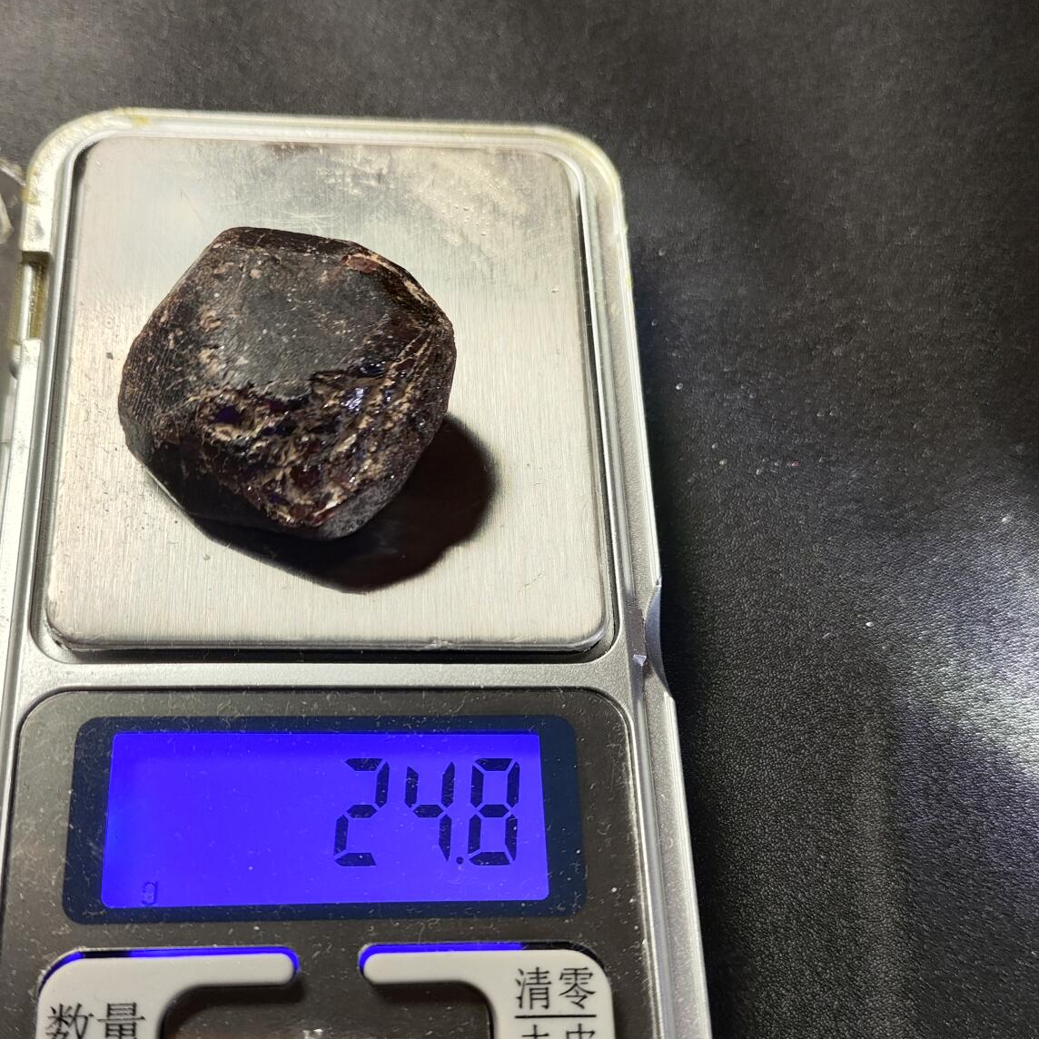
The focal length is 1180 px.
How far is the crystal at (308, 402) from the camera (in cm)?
10.1
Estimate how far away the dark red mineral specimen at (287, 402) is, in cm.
10.1
